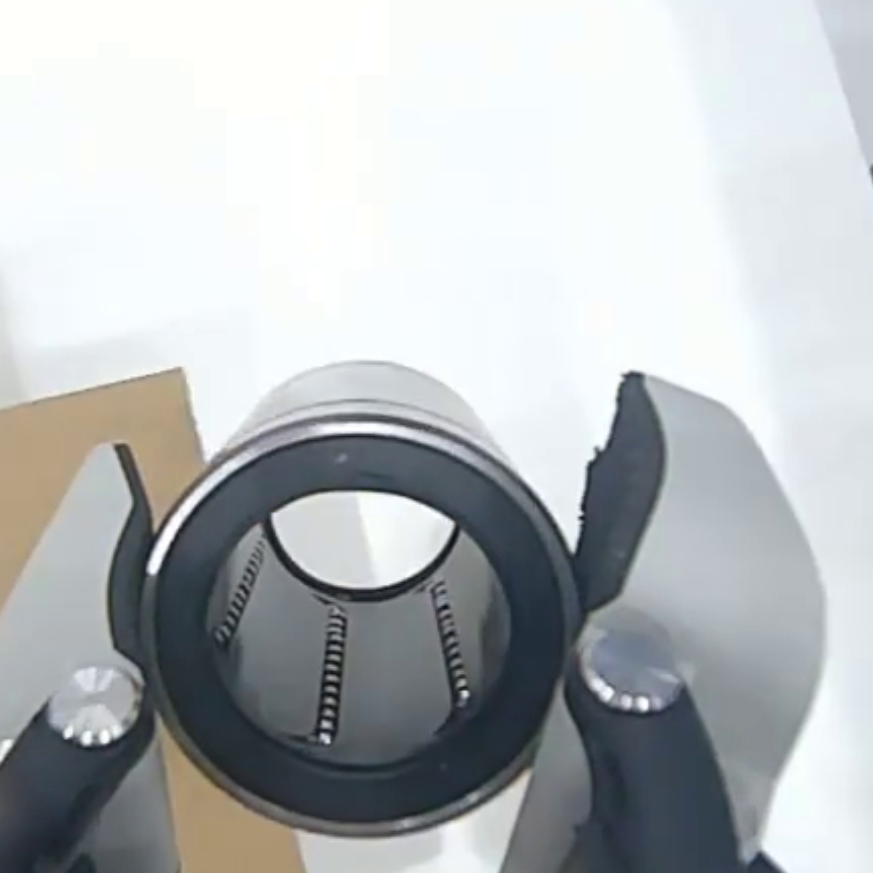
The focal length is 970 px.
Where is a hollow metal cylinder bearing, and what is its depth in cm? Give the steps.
Position in the image: (351, 707)
Opposite edges: (223, 785), (499, 454)
Apparent span = sqrt((499 - 223)^2 + (785 - 454)^2) = 431 px
Physical span: about 5.1 cm
Distance from the camera = focal length * physical span / apparent span = 970 * 5.1 / 431 = 11.5 cm
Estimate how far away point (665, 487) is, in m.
0.099
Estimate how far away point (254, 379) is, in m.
0.385
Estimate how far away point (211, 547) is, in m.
0.114
